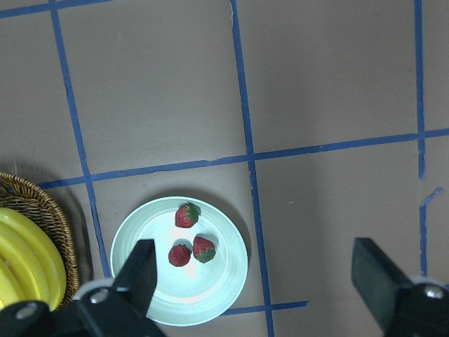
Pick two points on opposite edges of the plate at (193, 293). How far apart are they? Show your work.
Actual size: about 19.7 cm
Edge pixels: (138, 208), (224, 310)
Size in pixels = sqrt((224 - 138)^2 + (310 - 208)^2) = 133 px
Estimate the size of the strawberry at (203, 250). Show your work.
Actual size: about 3.2 cm
Edge pixels: (193, 245), (214, 255)
Size in pixels = sqrt((214 - 193)^2 + (255 - 245)^2) = 23 px
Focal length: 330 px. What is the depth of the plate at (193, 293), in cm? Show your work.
Depth = focal length * actual size / size in pixels = 330 * 19.7 / 133 = 48.9 cm
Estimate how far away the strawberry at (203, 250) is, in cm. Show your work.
Depth = focal length * actual size / size in pixels = 330 * 3.2 / 23 = 45.9 cm
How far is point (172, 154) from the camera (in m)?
0.467
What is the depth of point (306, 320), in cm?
51.1
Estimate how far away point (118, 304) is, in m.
0.096
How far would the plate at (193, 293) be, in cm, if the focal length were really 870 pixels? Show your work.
Depth = focal length * actual size / size in pixels = 870 * 19.7 / 133 = 128.9 cm
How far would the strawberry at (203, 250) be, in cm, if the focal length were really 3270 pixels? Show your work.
Depth = focal length * actual size / size in pixels = 3270 * 3.2 / 23 = 455.0 cm
